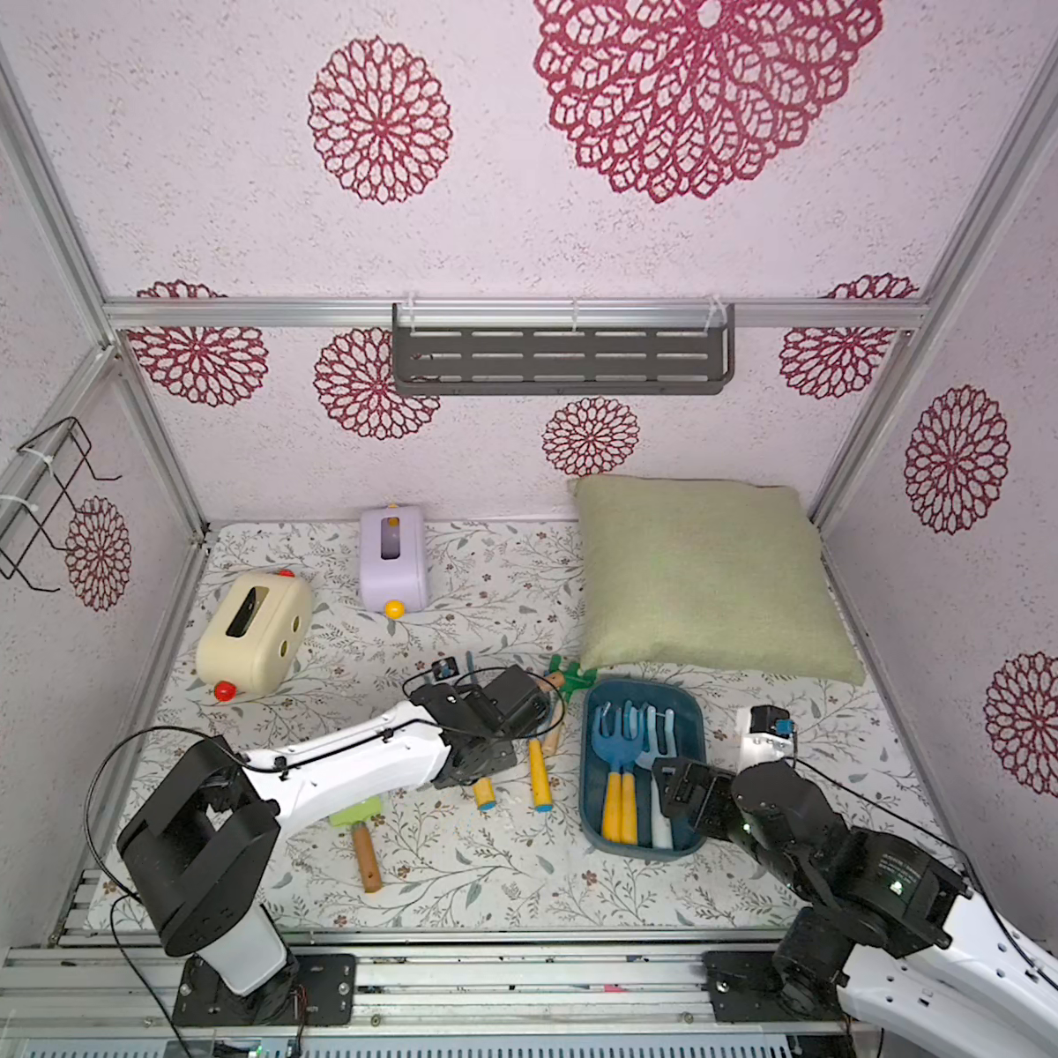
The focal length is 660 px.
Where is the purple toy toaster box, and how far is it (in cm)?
(393, 569), 105.0 cm
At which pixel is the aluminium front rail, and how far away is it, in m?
(468, 982), 0.770 m
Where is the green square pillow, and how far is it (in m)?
(693, 575), 0.996 m
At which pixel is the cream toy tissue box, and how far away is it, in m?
(254, 628), 0.970 m
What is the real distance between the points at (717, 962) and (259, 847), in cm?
60.6
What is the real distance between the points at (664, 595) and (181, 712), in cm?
74.6
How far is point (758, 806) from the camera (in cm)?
55.5
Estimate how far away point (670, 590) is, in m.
0.979
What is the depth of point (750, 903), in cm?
82.1
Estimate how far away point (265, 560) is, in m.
1.190
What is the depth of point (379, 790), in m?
0.555
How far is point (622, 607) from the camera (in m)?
0.992
